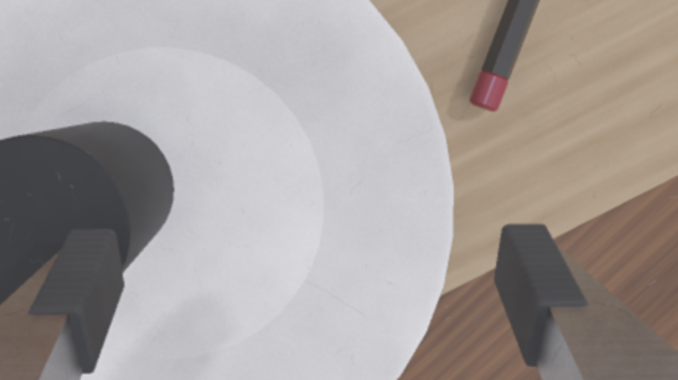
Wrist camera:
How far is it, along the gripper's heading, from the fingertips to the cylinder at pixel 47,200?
12 millimetres
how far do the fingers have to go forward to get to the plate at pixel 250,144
79 millimetres
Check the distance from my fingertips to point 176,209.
89 millimetres
